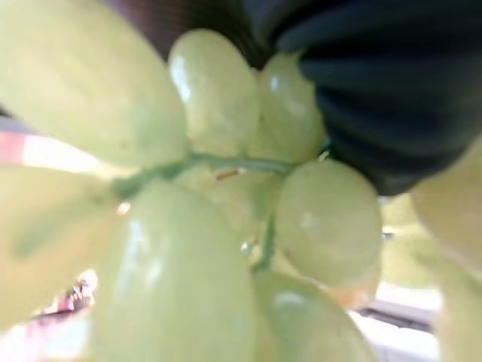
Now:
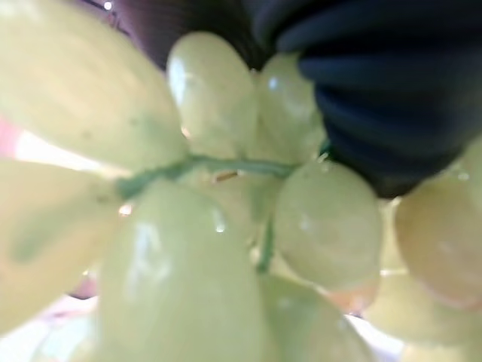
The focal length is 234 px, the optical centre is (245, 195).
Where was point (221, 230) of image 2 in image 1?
moved
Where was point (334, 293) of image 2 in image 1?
moved
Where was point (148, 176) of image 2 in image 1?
moved
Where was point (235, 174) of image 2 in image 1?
moved
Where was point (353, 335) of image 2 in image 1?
on the gripper
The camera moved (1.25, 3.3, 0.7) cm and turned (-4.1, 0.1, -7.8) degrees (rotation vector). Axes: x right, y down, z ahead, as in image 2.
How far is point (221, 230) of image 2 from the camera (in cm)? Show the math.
In image 1: it moved, so can't triangulate
Estimated depth ≈ 5.6 cm
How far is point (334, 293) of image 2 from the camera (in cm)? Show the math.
In image 1: it moved, so can't triangulate
Estimated depth ≈ 6.7 cm
